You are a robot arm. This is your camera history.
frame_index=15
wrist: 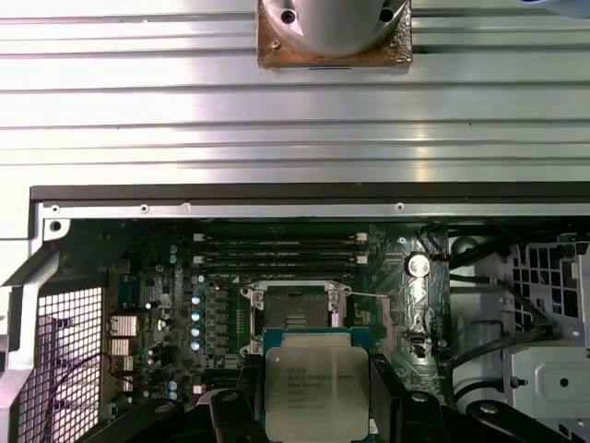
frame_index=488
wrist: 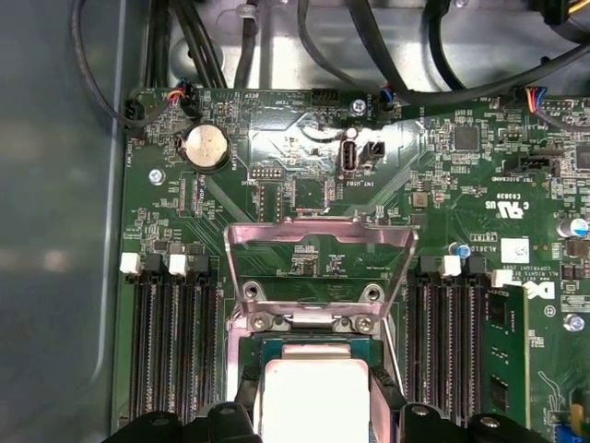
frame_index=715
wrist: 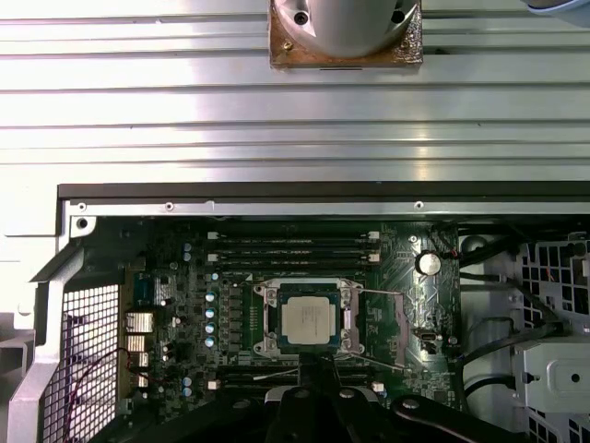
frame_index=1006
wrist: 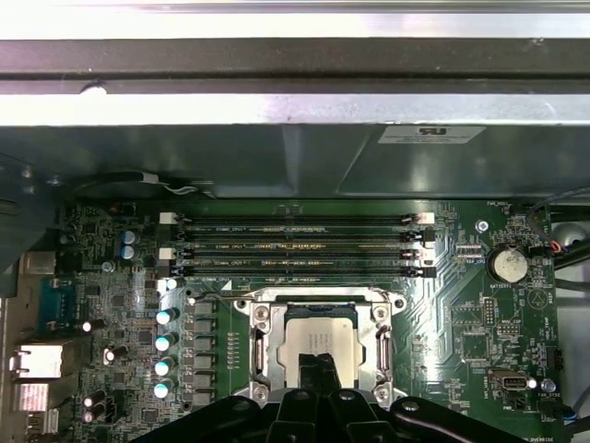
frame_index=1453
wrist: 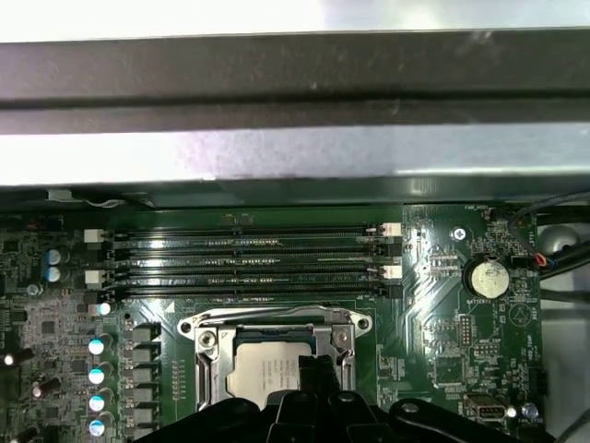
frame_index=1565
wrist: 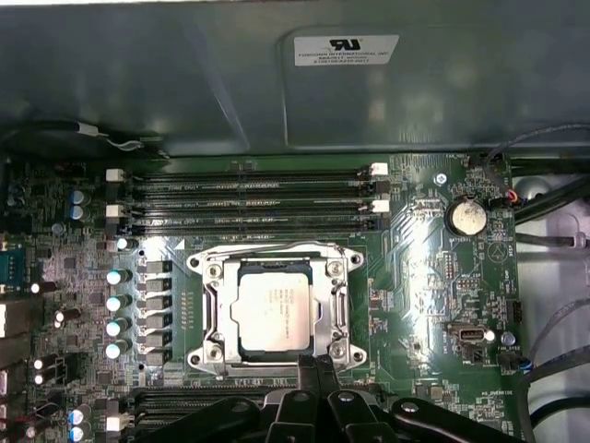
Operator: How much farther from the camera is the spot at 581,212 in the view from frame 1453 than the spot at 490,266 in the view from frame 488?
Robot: 4.2 centimeters
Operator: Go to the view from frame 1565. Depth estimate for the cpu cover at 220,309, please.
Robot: 20.7 centimeters
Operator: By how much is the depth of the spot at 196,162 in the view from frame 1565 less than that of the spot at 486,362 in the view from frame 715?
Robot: 13.0 centimeters
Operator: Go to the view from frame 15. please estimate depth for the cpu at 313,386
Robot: 14.6 centimeters
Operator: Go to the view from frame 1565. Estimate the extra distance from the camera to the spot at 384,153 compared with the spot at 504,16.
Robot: 12.5 centimeters
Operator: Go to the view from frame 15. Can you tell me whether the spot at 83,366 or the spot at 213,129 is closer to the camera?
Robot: the spot at 83,366
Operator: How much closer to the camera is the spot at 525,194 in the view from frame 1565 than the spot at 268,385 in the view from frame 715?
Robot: 10.1 centimeters
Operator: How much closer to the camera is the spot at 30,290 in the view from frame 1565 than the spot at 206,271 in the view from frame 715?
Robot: 13.2 centimeters
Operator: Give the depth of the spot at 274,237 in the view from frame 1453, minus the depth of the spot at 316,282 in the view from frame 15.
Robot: -14.5 centimeters
